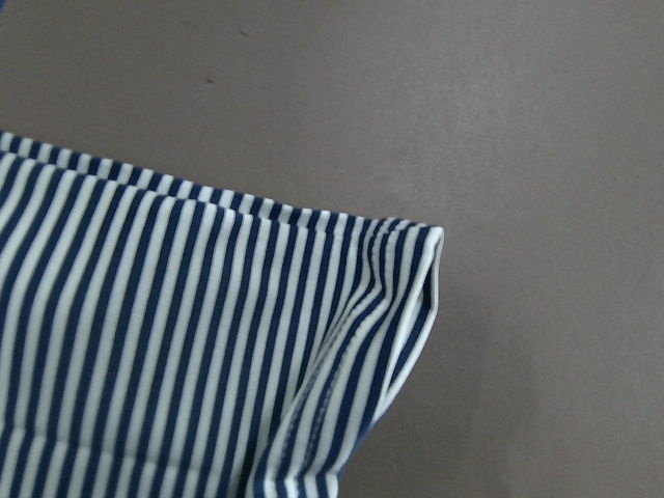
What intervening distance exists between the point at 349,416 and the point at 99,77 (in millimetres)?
132

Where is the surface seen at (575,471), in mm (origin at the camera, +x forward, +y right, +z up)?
(161, 81, -75)

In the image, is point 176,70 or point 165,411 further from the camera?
point 176,70

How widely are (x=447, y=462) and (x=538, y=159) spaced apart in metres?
0.111

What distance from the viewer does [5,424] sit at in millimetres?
132

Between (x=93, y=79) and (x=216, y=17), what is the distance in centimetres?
4.6

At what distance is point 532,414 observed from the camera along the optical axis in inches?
6.36

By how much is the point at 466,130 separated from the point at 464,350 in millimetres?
78

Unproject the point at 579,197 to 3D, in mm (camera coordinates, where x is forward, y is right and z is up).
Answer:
(177, 91, 18)

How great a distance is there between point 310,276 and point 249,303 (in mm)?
21

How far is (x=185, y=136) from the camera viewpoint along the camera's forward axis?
0.157 metres

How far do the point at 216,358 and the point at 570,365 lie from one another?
0.393ft

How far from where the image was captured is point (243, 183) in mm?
158

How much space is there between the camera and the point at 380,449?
151 millimetres

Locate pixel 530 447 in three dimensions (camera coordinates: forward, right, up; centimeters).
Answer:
(16.0, 6.6, -6.7)

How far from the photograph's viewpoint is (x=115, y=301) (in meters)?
0.136

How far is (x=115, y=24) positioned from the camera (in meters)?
0.159

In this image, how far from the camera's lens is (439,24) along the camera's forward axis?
0.584 ft

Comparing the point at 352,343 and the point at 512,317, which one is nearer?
the point at 352,343

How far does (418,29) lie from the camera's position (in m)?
0.176
